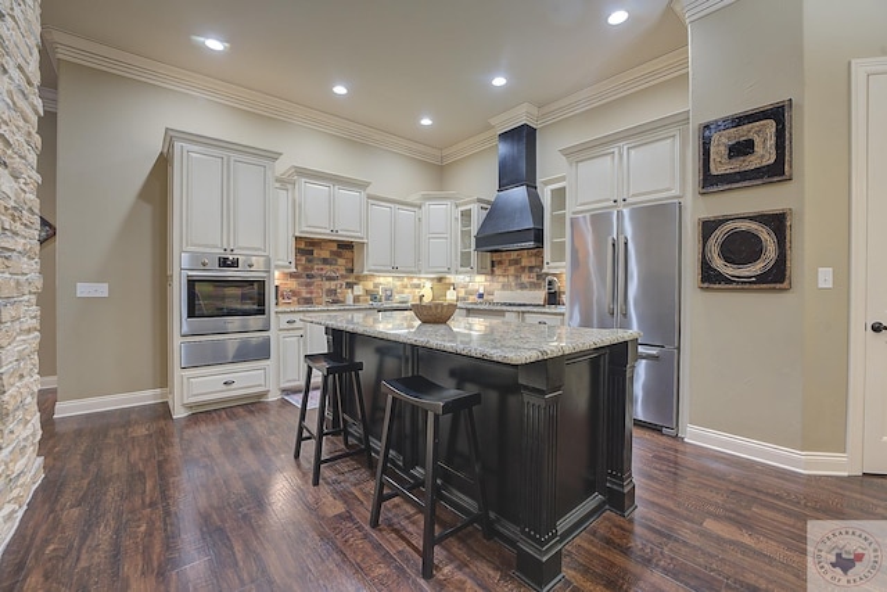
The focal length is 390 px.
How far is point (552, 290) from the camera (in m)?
4.744
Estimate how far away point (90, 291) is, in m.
3.629
